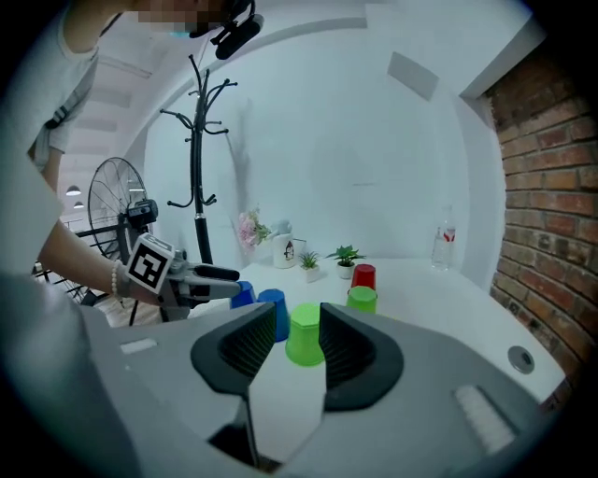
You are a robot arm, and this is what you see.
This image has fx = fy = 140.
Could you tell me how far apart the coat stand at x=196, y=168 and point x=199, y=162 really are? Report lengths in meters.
0.027 m
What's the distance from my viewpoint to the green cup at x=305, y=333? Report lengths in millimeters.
163 mm
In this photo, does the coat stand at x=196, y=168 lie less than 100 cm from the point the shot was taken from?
yes
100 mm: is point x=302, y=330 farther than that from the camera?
yes
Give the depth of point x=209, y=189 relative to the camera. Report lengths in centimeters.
75.1 cm
